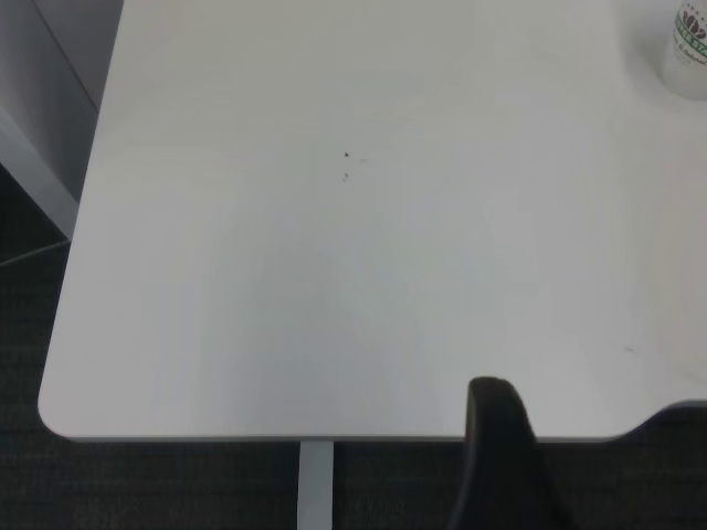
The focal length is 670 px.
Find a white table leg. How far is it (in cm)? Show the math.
Position in the image: (315, 494)
Edges: (299, 485), (332, 486)
Span in the image = sqrt((332 - 299)^2 + (486 - 485)^2) = 33 px
Actual span ≈ 6.2 cm
Distance = focal length * actual span / span in the image = 670 * 6.2 / 33 = 125.9 cm
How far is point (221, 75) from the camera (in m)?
0.628
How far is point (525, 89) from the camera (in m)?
0.603
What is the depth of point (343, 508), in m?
1.275
